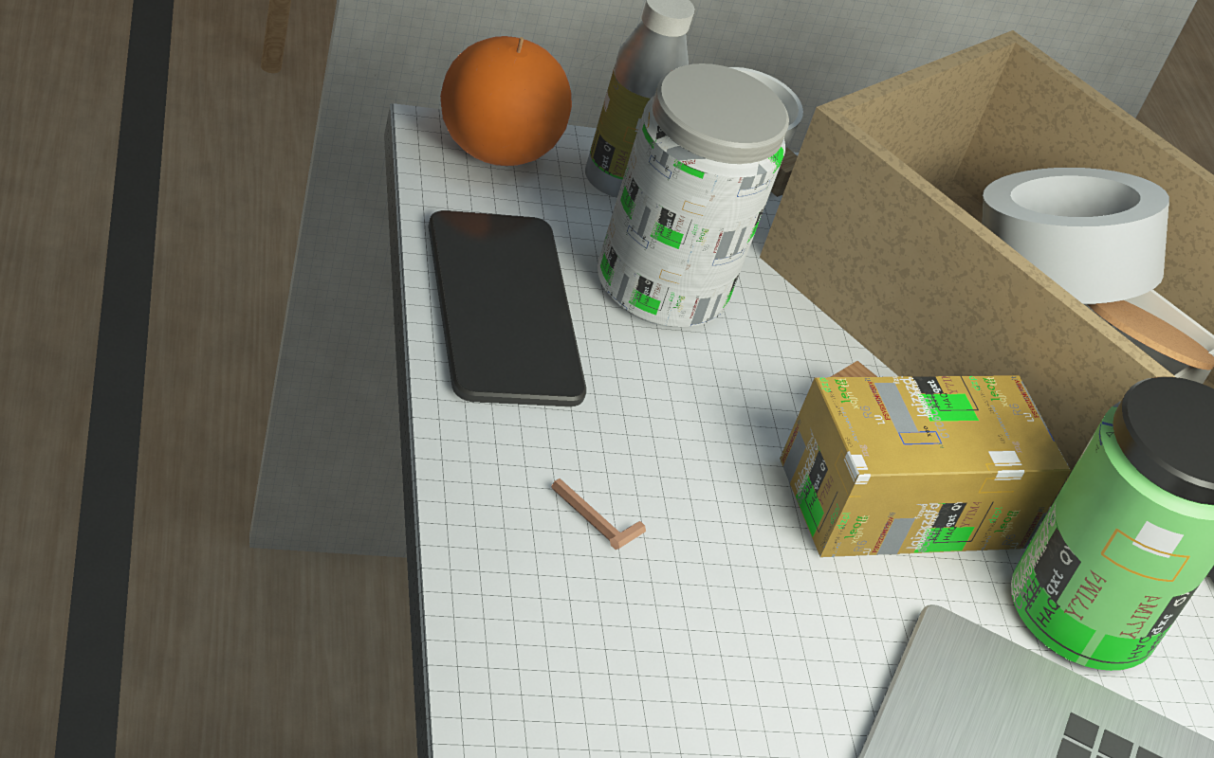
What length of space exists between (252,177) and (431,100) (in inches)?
34.06

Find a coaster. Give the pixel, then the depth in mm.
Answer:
(1154, 333), 1137 mm

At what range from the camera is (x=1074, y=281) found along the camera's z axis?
111.9 centimetres

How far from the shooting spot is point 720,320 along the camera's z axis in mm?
1174

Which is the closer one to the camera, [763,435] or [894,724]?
[894,724]

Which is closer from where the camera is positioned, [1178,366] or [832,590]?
[832,590]

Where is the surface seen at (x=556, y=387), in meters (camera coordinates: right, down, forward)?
(-0.029, 0.005, 1.085)

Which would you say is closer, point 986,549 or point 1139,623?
point 1139,623

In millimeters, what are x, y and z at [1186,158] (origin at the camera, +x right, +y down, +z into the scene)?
(363, -138, 1205)

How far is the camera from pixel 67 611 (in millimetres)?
1905

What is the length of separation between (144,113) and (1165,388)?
52.7 centimetres

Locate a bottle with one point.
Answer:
(636, 87)

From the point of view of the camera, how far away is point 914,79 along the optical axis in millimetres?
1197

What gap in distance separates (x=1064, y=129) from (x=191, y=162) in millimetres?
1452

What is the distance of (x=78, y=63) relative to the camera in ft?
8.308

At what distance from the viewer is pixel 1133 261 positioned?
3.672ft

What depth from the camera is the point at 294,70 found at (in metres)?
2.633

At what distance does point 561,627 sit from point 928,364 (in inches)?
12.34

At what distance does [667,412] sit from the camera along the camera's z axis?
1104 millimetres
